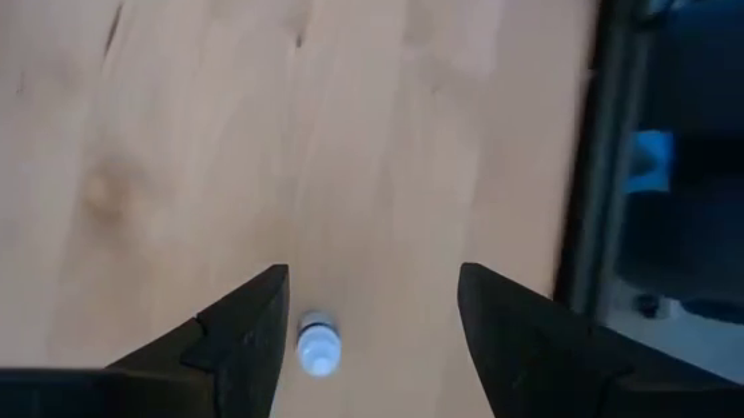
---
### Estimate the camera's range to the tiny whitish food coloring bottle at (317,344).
approximately 0.185m

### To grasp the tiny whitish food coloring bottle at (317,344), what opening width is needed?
approximately 0.019m

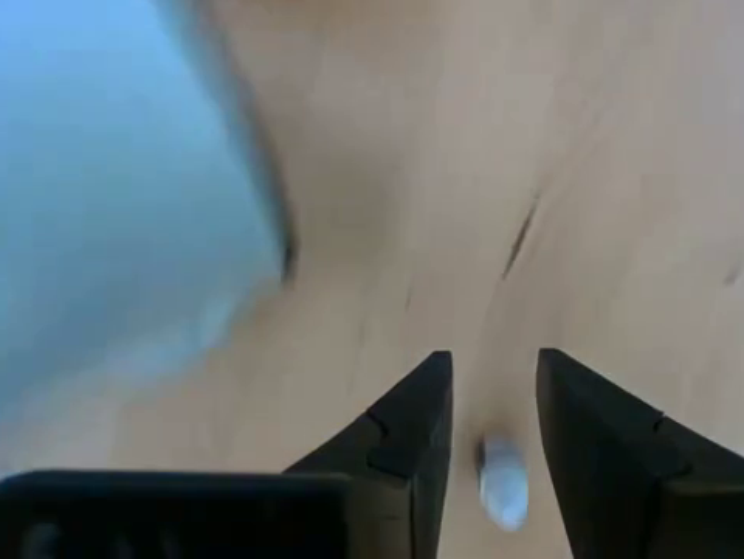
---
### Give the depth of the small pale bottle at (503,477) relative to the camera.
approximately 0.219m

